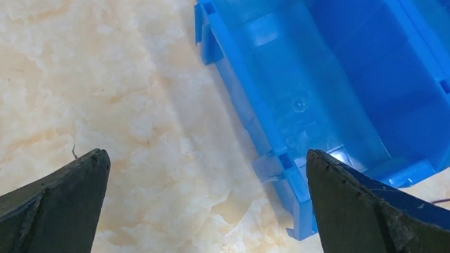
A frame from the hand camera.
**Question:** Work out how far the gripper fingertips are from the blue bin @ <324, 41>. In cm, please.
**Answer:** roughly 29.1 cm

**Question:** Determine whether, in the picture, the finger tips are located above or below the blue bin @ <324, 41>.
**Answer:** below

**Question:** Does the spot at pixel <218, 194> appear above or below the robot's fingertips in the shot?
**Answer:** below

